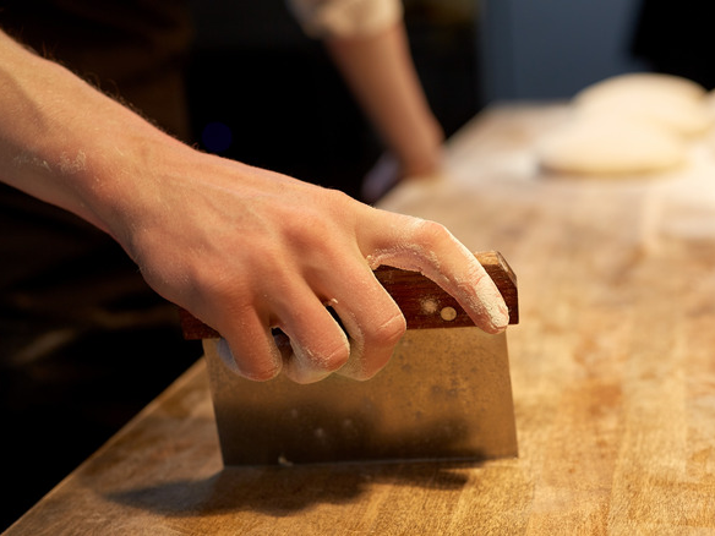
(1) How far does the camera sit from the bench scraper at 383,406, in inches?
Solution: 27.1 inches
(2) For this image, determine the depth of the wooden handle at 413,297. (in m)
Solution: 0.648 metres
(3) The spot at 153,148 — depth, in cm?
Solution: 62.2 centimetres
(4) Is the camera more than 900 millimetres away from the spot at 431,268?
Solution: No
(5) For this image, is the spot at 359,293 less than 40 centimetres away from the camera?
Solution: No
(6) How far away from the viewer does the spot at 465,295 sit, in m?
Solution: 0.632 metres
